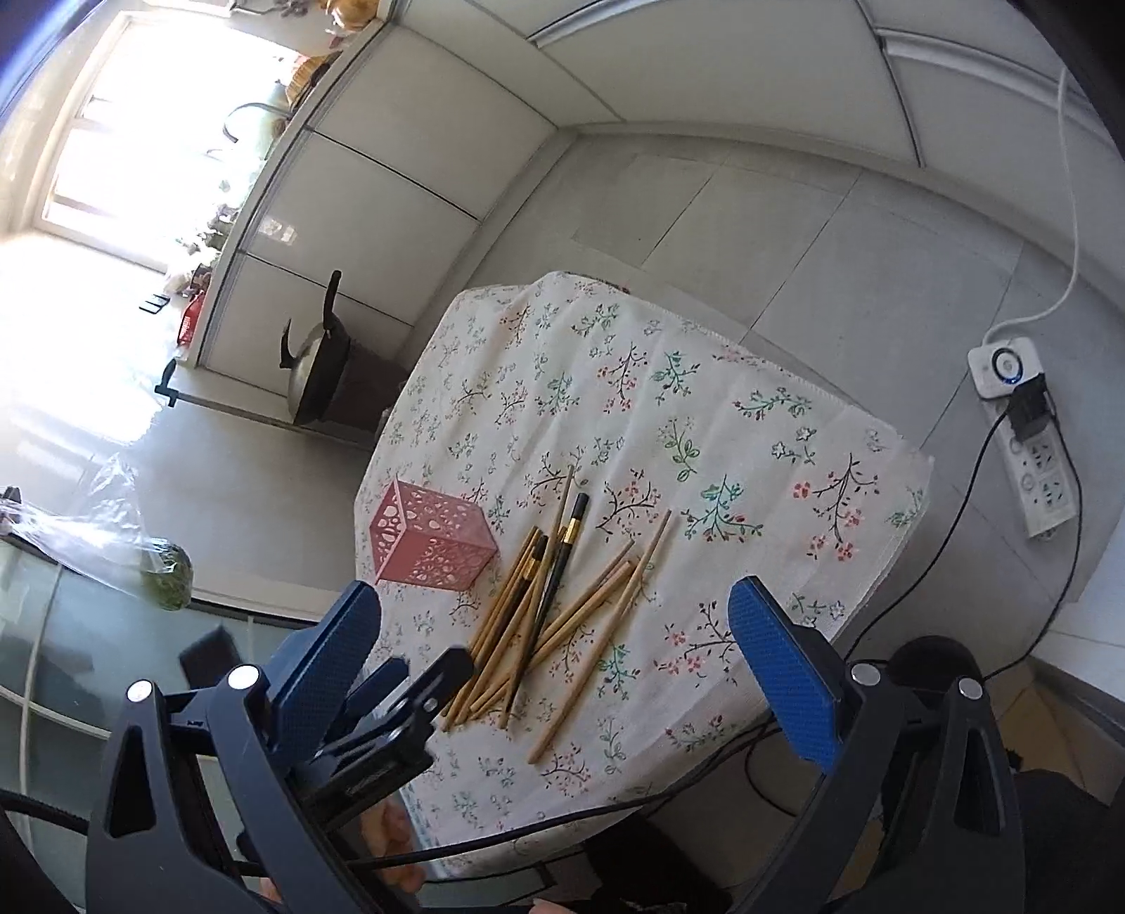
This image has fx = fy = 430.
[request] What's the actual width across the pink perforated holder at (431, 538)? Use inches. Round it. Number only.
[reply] 4
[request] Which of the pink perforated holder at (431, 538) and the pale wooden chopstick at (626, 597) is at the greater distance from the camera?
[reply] pink perforated holder
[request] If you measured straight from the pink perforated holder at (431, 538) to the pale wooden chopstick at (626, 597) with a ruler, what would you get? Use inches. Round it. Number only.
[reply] 7
